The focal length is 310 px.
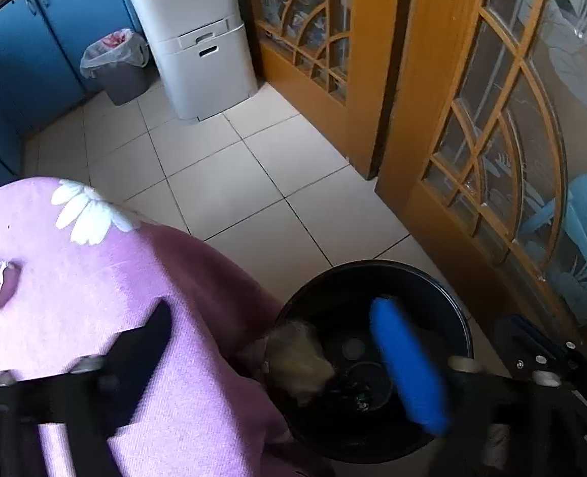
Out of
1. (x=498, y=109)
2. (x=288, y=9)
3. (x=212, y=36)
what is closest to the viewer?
(x=498, y=109)

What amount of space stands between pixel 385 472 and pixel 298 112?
3.780 ft

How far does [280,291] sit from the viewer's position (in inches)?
31.13

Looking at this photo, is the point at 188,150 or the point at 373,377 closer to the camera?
the point at 373,377

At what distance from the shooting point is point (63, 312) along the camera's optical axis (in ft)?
0.582

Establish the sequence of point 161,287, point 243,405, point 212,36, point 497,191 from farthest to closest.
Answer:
point 212,36 → point 497,191 → point 161,287 → point 243,405

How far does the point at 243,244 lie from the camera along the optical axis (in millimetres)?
855

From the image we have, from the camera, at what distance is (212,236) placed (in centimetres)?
87.2

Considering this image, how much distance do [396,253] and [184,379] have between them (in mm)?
743

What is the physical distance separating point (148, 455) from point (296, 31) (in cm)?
99.5

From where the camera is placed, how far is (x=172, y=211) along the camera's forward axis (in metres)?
0.918

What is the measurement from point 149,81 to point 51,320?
4.700ft

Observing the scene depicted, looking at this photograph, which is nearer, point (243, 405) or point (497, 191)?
point (243, 405)

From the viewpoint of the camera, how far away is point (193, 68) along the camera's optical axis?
0.905m

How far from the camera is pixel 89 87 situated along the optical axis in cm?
119.6

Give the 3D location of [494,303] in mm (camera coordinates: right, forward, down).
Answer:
(472, 611, 156)

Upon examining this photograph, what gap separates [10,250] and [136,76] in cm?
126.0

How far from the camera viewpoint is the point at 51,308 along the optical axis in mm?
179

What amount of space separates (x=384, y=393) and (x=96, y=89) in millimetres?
1719

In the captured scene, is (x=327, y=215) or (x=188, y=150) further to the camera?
(x=188, y=150)

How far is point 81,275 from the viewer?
0.190 meters

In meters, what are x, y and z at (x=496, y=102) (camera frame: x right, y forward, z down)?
(0.324, 0.381, -0.207)

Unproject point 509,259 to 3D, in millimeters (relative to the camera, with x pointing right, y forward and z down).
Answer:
(443, 530, 48)
